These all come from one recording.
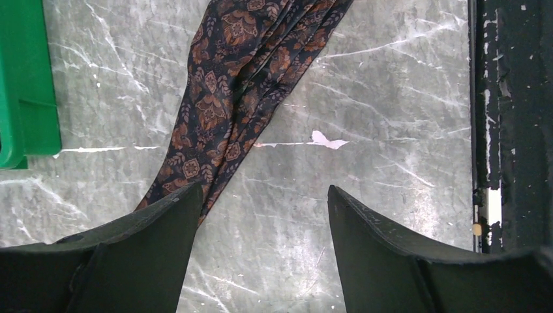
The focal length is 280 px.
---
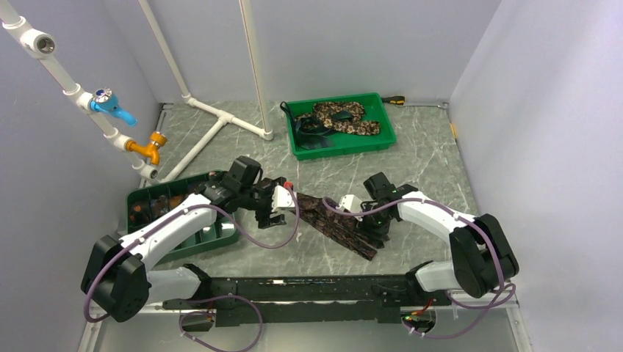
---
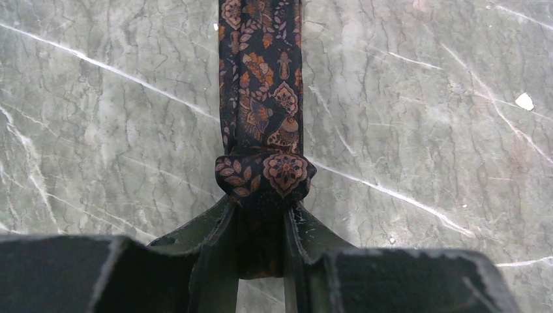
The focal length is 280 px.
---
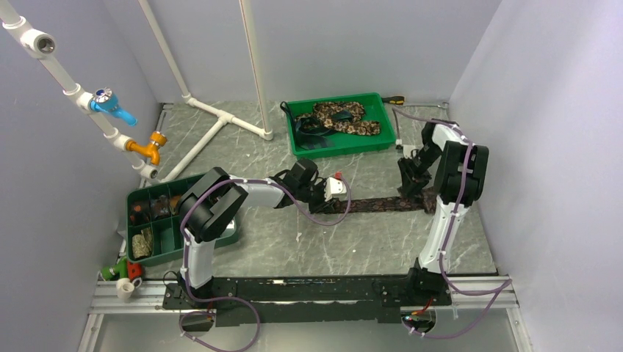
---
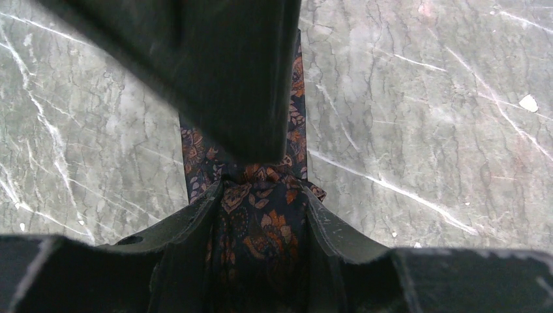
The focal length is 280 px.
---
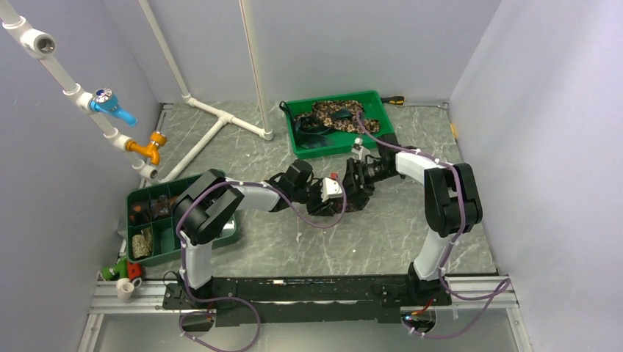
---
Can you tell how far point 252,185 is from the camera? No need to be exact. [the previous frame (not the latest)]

The depth is 0.12 meters.

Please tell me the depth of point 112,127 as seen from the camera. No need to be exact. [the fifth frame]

0.17 meters.

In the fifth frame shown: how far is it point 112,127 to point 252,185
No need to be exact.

Close to 0.11 meters.

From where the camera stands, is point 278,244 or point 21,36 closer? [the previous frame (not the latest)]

It's point 278,244.

